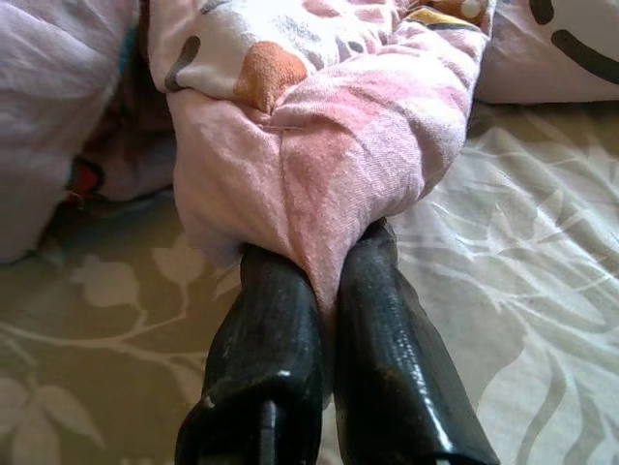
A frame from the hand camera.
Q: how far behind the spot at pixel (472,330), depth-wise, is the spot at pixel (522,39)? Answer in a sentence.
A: The difference in camera distance, the spot at pixel (522,39) minus the spot at pixel (472,330), is 2.8 inches.
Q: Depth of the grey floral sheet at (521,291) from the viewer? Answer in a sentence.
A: From the viewpoint of this photo, the grey floral sheet at (521,291) is 6.5 inches away.
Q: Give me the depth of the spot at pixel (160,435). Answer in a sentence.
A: In camera coordinates, the spot at pixel (160,435) has a depth of 6.3 inches.
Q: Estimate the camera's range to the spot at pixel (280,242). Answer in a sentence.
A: The camera depth at the spot at pixel (280,242) is 2.7 inches.
